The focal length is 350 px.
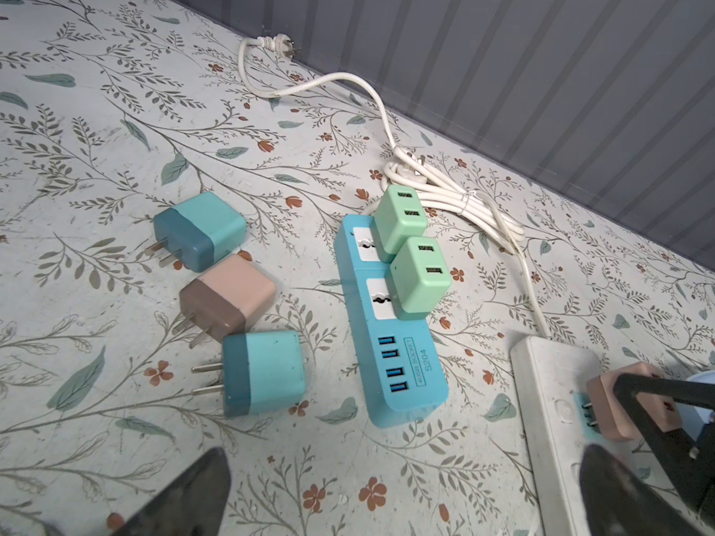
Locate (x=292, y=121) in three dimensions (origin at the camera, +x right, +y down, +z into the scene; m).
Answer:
(-0.070, -0.154, 0.411)

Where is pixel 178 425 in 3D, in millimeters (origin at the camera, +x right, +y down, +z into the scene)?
(-99, 83, 216)

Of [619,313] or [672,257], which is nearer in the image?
[619,313]

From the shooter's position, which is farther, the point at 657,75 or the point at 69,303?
the point at 657,75

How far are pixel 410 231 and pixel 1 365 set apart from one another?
24.0cm

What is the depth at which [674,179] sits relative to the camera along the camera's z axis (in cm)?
48.6

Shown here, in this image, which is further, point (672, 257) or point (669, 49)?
point (672, 257)

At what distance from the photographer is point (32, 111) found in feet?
1.03

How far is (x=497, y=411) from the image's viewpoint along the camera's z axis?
0.892 ft

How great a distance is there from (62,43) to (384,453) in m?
0.45

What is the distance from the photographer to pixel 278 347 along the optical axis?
0.749 feet

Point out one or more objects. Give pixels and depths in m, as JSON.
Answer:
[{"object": "blue strip", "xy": [406, 370], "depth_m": 0.237}, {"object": "pink plug", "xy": [613, 403], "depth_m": 0.228}]

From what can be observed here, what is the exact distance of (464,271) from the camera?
1.156ft

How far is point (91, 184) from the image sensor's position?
0.956ft

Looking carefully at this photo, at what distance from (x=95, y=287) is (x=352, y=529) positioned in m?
0.21

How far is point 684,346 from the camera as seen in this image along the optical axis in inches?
15.31

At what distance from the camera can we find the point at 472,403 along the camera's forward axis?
0.27 m

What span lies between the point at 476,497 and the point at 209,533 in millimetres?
200
